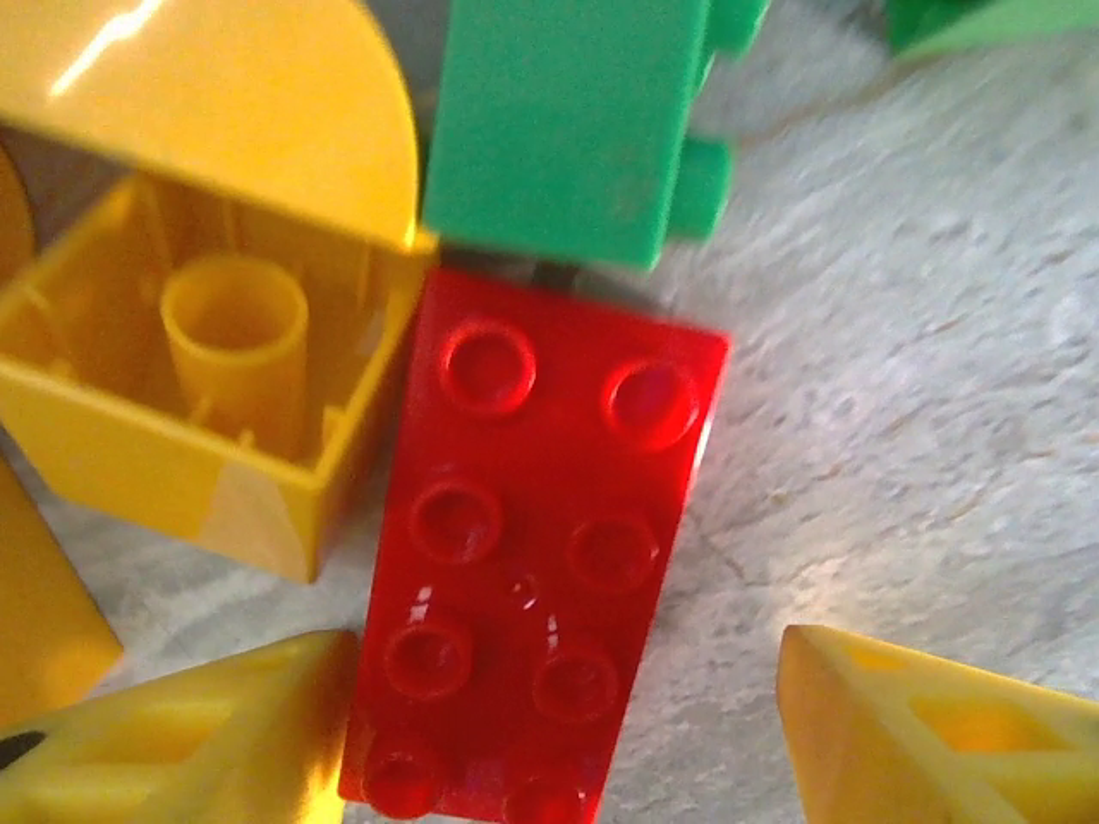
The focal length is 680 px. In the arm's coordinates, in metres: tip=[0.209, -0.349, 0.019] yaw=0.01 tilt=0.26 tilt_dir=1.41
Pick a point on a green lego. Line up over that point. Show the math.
Green lego: pixel (558, 121)
Spot straight below the gripper: (567, 666)
Gap right in the image: about -0.001 m
Gap up in the image: about 0.064 m
Image right, in the arm's axes = (cos(yaw), sin(yaw)) = (cos(0.01), sin(0.01)) = (1.000, 0.010)
Image up, in the arm's axes = (-sin(yaw), cos(yaw)) = (-0.010, 1.000)
Move = gap right * image right + gap up * image up = -0.001 * (1.000, 0.010) + 0.064 * (-0.010, 1.000) = (-0.002, 0.064) m
Goal = tip + move = (0.209, -0.349) + (-0.002, 0.064) = (0.207, -0.285) m
Length of the move = sqrt((-0.002)^2 + 0.064^2) = 0.064 m
Lined up before the move (within 0.02 m)? 0.064 >= 0.02, so no
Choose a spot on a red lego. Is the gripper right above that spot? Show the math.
Red lego: pixel (534, 550)
Spot straight below the gripper: (567, 666)
Gap right in the image: about -0.004 m
Gap up in the image: about 0.024 m
Image right, in the arm's axes = (cos(yaw), sin(yaw)) = (cos(0.01), sin(0.01)) = (1.000, 0.010)
Image up, in the arm's axes = (-sin(yaw), cos(yaw)) = (-0.010, 1.000)
Move = gap right * image right + gap up * image up = -0.004 * (1.000, 0.010) + 0.024 * (-0.010, 1.000) = (-0.004, 0.024) m
Goal = tip + move = (0.209, -0.349) + (-0.004, 0.024) = (0.205, -0.325) m
Length of the move = sqrt((-0.004)^2 + 0.024^2) = 0.024 m
Lined up (within 0.02 m)? 0.024 >= 0.02, so no
